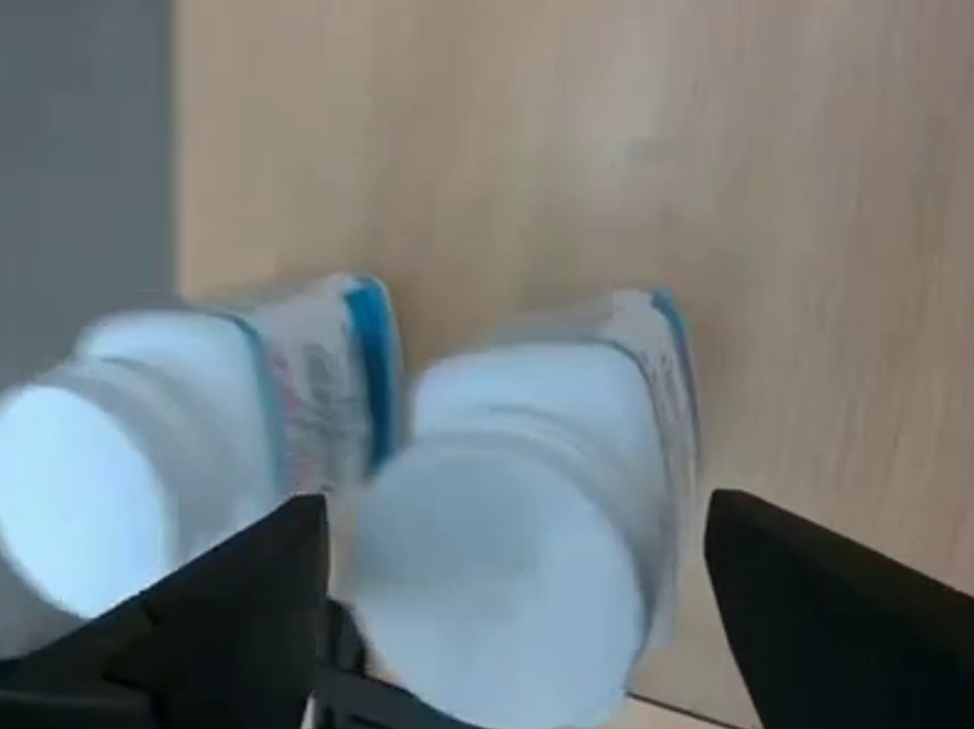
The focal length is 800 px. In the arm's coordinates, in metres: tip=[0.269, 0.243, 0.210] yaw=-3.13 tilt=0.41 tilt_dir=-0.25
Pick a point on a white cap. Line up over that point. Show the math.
White cap: pixel (461, 579)
Spot straight below the gripper: (517, 531)
Offset right in the image ≈ -0.002 m
Offset up in the image ≈ 0.000 m
Image right, in the arm's axes = (cos(yaw), sin(yaw)) = (cos(-3.13), sin(-3.13)) = (-1.000, -0.012)
Image up, in the arm's axes = (-sin(yaw), cos(yaw)) = (0.012, -1.000)
Move = offset right * image right + offset up * image up = -0.002 * (-1.000, -0.012) + 0.000 * (0.012, -1.000) = (0.002, 0.000) m
New position = tip + move = (0.269, 0.243) + (0.002, 0.000) = (0.271, 0.243) m
Length of the move = sqrt(0.002^2 + 0.000^2) = 0.002 m
Already lined up (within 0.02 m)? 0.002 < 0.02, so yes
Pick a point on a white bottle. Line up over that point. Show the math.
White bottle: pixel (213, 411)
Spot straight below the gripper: (517, 531)
Offset right in the image ≈ -0.051 m
Offset up in the image ≈ 0.012 m
Image right, in the arm's axes = (cos(yaw), sin(yaw)) = (cos(-3.13), sin(-3.13)) = (-1.000, -0.012)
Image up, in the arm's axes = (-sin(yaw), cos(yaw)) = (0.012, -1.000)
Move = offset right * image right + offset up * image up = -0.051 * (-1.000, -0.012) + 0.012 * (0.012, -1.000) = (0.051, -0.011) m
New position = tip + move = (0.269, 0.243) + (0.051, -0.011) = (0.320, 0.232) m
Length of the move = sqrt(0.051^2 + (-0.011)^2) = 0.052 m
Already lined up (within 0.02 m)? 0.052 >= 0.02, so no
